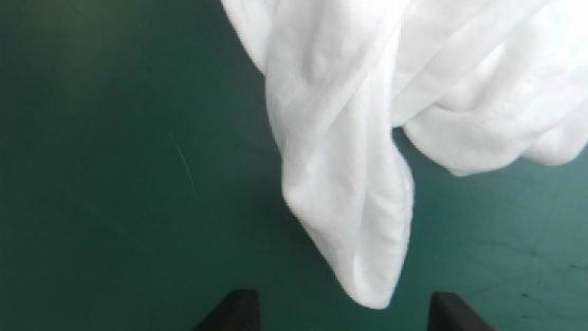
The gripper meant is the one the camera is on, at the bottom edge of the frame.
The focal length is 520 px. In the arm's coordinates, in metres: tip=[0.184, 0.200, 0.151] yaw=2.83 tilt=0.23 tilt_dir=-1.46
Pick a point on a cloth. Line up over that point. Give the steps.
Cloth: at (499, 61)
Spot straight below the gripper: (356, 262)
Offset right in the image ≈ 0.043 m
Offset up in the image ≈ 0.066 m
Image right, in the arm's axes = (cos(yaw), sin(yaw)) = (cos(2.83), sin(2.83)) = (-0.952, 0.307)
Image up, in the arm's axes = (-sin(yaw), cos(yaw)) = (-0.307, -0.952)
Move = offset right * image right + offset up * image up = 0.043 * (-0.952, 0.307) + 0.066 * (-0.307, -0.952) = (-0.061, -0.050) m
Goal = tip + move = (0.184, 0.200) + (-0.061, -0.050) = (0.123, 0.150) m
Length of the move = sqrt((-0.061)^2 + (-0.050)^2) = 0.079 m
Already lined up (within 0.02 m)? 0.079 >= 0.02, so no
